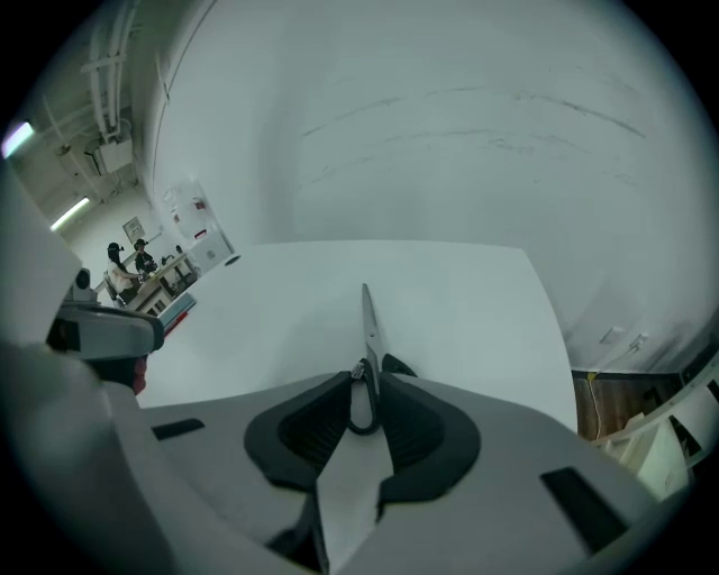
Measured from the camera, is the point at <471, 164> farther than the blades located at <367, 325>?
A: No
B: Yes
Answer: B
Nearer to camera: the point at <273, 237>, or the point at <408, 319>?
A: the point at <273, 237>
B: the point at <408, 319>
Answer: B
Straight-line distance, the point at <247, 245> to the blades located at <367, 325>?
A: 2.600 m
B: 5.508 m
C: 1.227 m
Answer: C
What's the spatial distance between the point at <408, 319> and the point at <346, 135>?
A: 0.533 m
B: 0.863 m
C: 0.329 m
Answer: A
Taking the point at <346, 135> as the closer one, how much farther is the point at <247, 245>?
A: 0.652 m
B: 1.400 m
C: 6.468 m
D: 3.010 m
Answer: A
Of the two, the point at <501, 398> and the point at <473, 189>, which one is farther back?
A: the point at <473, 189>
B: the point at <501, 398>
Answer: A
